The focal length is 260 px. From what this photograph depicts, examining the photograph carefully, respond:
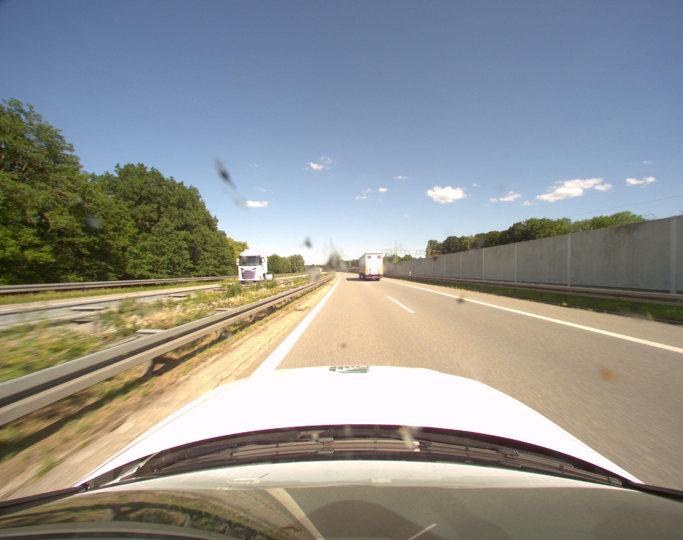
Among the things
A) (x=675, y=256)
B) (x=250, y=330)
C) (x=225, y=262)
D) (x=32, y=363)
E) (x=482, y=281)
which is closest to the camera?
(x=32, y=363)

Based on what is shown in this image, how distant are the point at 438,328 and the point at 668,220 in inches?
375

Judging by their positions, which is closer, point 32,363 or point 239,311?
point 32,363

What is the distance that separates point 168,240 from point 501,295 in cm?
4857

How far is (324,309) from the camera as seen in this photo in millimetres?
10346

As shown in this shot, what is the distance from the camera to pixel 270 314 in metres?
8.57

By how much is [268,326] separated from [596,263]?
46.2ft

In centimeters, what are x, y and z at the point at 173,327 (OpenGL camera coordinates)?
(-233, -78, -343)

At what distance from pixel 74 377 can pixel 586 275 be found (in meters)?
16.6

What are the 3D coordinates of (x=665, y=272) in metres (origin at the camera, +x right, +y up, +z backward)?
(11.10, -0.13, -8.88)

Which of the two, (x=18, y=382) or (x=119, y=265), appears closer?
(x=18, y=382)

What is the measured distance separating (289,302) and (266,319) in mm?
3846

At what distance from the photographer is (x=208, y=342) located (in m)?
5.13

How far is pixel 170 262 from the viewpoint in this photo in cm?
4371

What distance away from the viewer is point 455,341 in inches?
215

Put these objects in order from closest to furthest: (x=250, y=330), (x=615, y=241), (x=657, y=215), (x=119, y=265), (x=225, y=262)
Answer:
1. (x=250, y=330)
2. (x=657, y=215)
3. (x=615, y=241)
4. (x=119, y=265)
5. (x=225, y=262)

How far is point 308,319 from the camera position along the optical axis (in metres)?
8.27

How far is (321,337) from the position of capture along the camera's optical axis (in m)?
5.96

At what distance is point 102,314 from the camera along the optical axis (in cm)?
357

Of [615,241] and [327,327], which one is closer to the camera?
[327,327]

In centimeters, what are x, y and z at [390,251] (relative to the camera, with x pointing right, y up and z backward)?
(625, 231, -3570)

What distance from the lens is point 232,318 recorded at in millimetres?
5292

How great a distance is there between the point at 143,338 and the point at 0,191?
3926 centimetres
